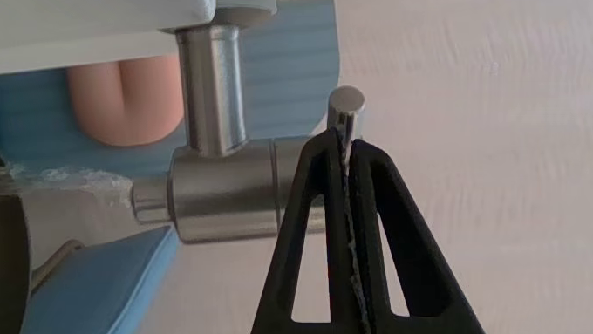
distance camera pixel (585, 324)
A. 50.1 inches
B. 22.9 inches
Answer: A
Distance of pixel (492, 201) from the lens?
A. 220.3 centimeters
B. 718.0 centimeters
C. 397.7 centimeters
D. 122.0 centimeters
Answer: D
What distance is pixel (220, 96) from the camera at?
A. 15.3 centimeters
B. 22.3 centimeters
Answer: A
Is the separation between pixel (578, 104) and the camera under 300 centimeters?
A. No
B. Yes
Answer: B
